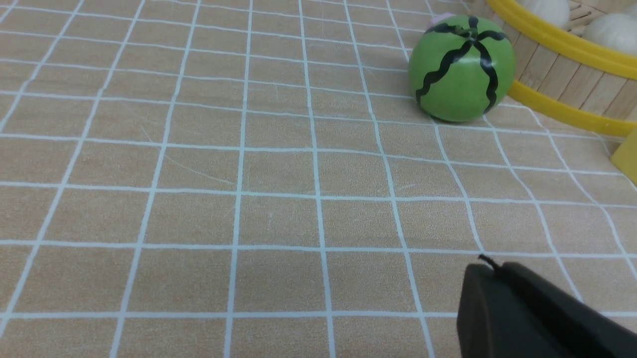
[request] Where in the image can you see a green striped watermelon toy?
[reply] x=462, y=68
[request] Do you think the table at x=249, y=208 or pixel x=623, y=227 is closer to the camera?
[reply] Should be the table at x=249, y=208.
